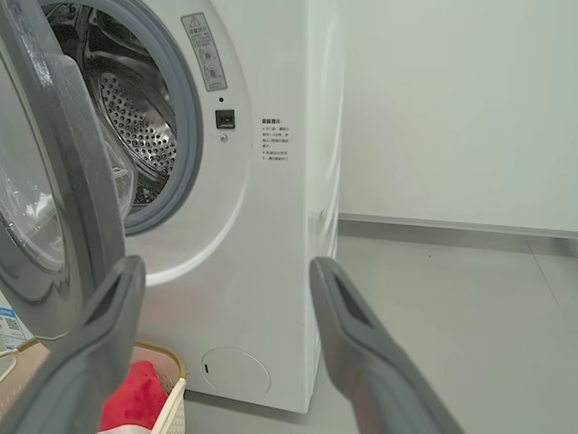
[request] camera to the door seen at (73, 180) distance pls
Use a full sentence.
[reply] The door seen at (73, 180) appears at a camera distance of 251 millimeters.
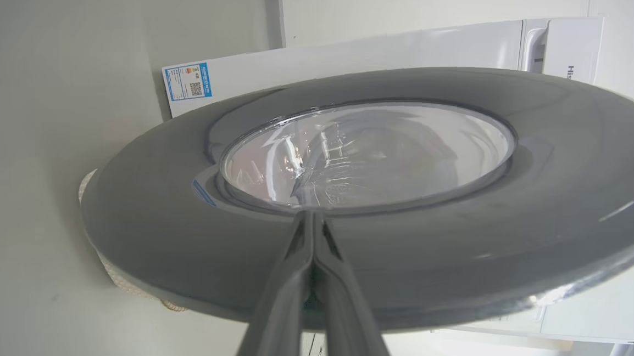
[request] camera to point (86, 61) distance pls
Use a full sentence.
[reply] Point (86, 61) appears at a camera distance of 439 millimeters.
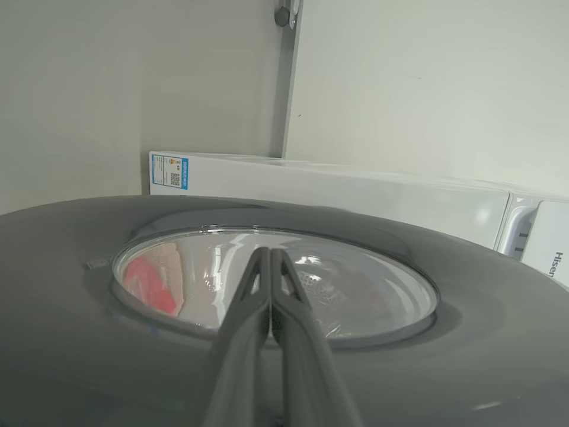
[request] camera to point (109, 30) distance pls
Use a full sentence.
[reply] Point (109, 30) appears at a camera distance of 535 millimeters.
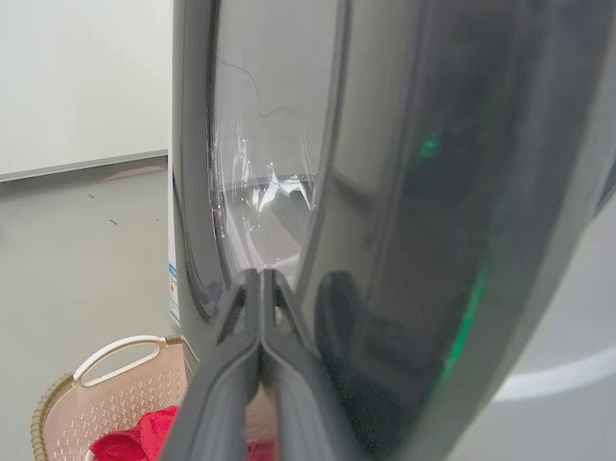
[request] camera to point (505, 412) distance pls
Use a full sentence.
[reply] Point (505, 412) appears at a camera distance of 273 millimeters.
